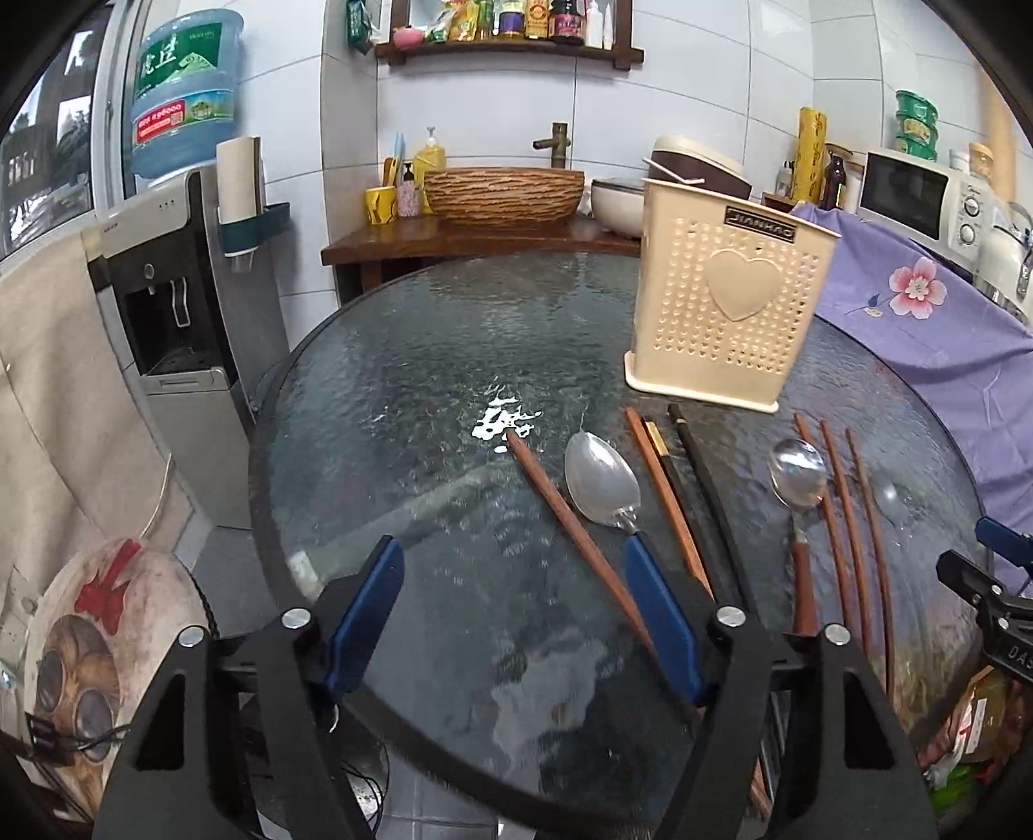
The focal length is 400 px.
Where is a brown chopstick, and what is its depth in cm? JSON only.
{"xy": [555, 504], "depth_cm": 20.0}
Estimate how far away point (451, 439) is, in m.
0.249
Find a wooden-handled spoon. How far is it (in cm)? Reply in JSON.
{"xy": [798, 481], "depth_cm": 19.6}
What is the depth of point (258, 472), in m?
0.218
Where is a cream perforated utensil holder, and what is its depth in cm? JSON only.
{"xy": [724, 309], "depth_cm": 23.9}
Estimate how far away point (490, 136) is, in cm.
94.5
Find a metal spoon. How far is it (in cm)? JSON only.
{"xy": [600, 478], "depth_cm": 20.3}
